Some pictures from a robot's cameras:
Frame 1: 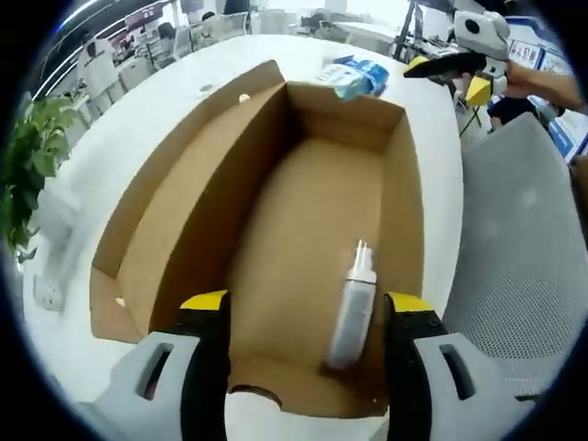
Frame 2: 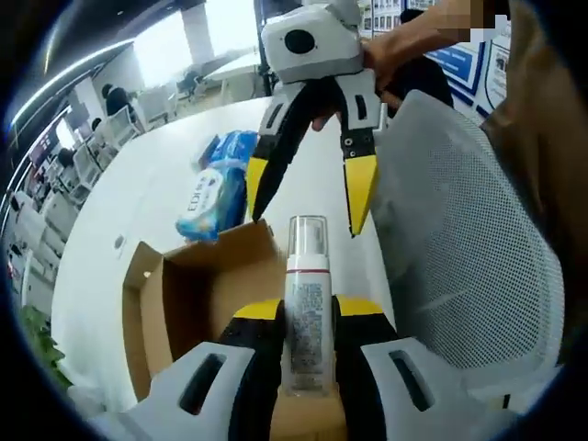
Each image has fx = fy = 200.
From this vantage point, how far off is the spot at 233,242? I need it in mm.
237 mm
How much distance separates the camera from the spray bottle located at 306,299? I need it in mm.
102 mm
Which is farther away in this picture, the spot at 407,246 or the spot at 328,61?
the spot at 407,246
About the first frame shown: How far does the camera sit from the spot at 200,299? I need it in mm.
89 mm
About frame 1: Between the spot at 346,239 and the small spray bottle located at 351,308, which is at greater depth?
the spot at 346,239
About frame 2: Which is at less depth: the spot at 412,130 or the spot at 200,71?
the spot at 412,130
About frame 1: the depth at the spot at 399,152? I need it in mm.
197 mm
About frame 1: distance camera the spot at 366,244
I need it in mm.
197 mm
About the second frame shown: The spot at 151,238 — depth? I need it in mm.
332 mm
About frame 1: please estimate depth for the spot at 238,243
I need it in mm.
195 mm
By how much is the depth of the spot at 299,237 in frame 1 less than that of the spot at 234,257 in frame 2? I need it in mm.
61 mm
